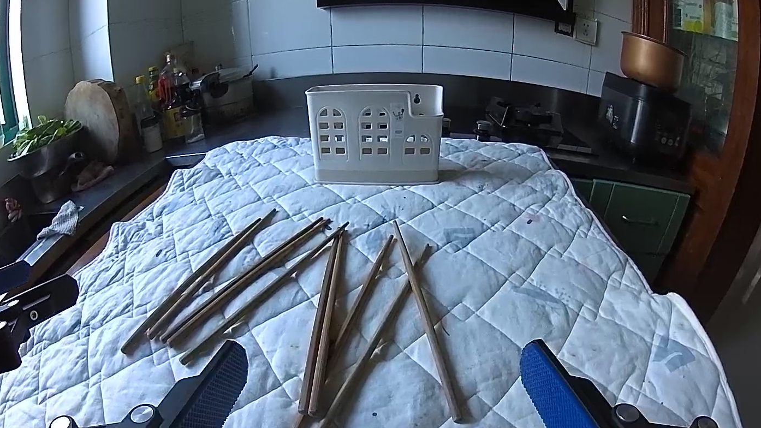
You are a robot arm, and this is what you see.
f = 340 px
From this photo, how wide is the white plastic holder seen at (370, 132), in metres? Tell me briefly.
=> Probably around 0.188 metres.
Can you estimate how far the round chopping board seen at (103, 125) is from the metal pot seen at (637, 58), in metres? Tell me briefly.
=> Approximately 1.539 metres.
